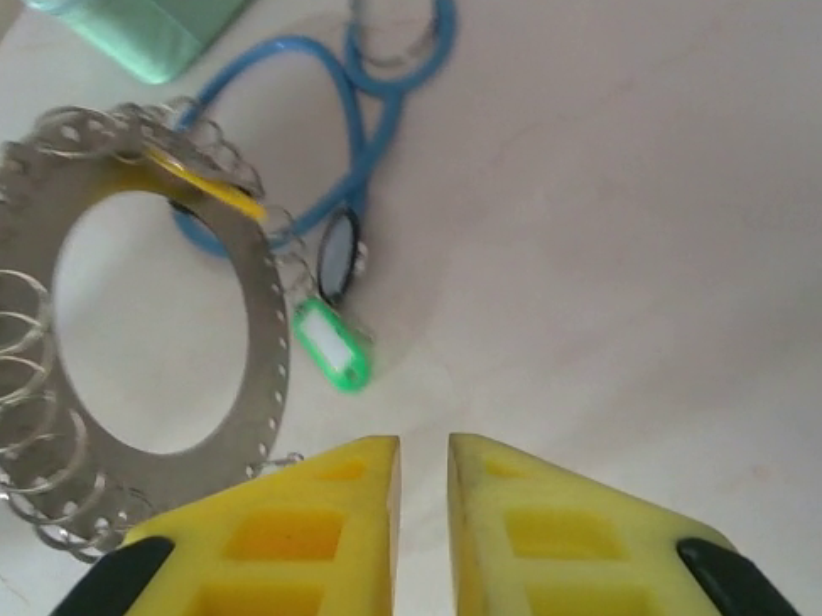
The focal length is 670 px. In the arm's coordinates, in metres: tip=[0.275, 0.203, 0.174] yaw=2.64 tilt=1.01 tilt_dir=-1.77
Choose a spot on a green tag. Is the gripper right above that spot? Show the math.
Green tag: pixel (335, 348)
Going straight down, the gripper lands at: (631, 526)
Error right in the image ≈ -0.113 m
Error up in the image ≈ 0.074 m
Image right, in the arm's axes = (cos(yaw), sin(yaw)) = (cos(2.64), sin(2.64)) = (-0.877, 0.481)
Image up, in the arm's axes = (-sin(yaw), cos(yaw)) = (-0.481, -0.877)
Move = error right · image right + error up · image up = -0.113 · (-0.877, 0.481) + 0.074 · (-0.481, -0.877) = (0.064, -0.119) m
New position = tip + move = (0.275, 0.203) + (0.064, -0.119) = (0.339, 0.084) m
Distance to move = √(0.064² + (-0.119)²) = 0.135 m
Lined up (within 0.02 m)? 0.135 ≥ 0.02, so no
